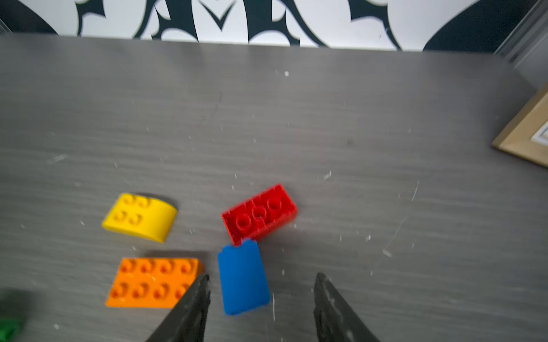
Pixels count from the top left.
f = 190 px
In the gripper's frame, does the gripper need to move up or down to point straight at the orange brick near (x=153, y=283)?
Down.
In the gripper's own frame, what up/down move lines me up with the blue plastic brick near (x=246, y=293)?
Down: 3.4cm.
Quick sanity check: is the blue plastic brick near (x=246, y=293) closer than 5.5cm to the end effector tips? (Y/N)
Y.
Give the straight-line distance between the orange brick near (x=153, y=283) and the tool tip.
Around 9.6cm.
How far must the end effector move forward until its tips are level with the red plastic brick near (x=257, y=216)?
Around 7.6cm.
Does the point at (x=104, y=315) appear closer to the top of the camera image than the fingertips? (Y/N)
N.
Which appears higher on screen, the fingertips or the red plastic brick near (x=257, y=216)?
The red plastic brick near (x=257, y=216).
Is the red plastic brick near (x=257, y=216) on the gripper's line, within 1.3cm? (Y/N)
N.
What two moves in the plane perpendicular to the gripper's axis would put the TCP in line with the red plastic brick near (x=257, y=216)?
Left: 0.7cm; down: 2.3cm.
